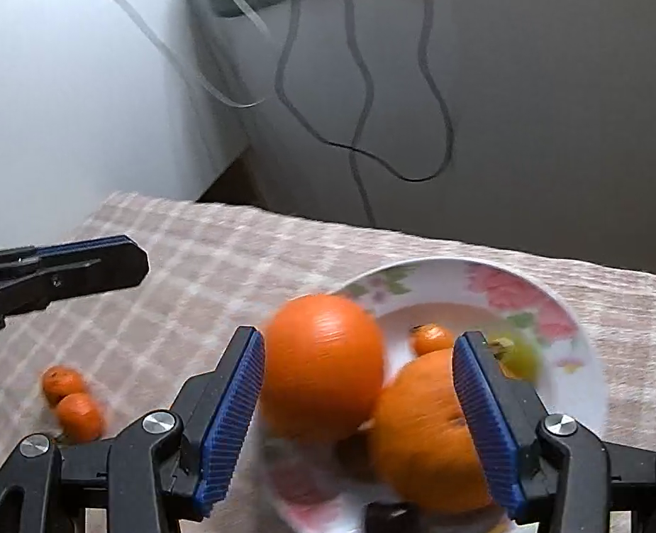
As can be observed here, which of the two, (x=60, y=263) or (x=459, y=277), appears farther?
(x=459, y=277)

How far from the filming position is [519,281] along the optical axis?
0.230 meters

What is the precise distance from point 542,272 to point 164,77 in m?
0.582

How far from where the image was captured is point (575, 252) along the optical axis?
0.597 metres

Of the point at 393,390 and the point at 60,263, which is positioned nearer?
the point at 60,263

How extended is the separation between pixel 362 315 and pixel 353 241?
0.144 meters

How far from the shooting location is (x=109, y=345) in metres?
0.338

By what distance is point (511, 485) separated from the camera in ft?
0.224

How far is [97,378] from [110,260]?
0.210 metres

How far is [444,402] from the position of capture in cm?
16.6

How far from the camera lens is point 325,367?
0.182 metres

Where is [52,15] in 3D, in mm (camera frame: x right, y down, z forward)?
(-356, -303, 401)

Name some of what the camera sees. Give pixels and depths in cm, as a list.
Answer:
- small tangerine (430, 339): 23.4 cm
- yellow-green fruit (523, 359): 20.6 cm
- flowered plate (523, 299): 22.7 cm
- dark fruit (391, 526): 15.6 cm

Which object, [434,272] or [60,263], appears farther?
[434,272]

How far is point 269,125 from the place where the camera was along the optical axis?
0.692m

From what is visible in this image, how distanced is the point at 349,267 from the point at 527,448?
0.255 meters

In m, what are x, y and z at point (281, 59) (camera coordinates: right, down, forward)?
(-0.070, -0.290, 0.569)

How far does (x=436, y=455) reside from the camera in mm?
155
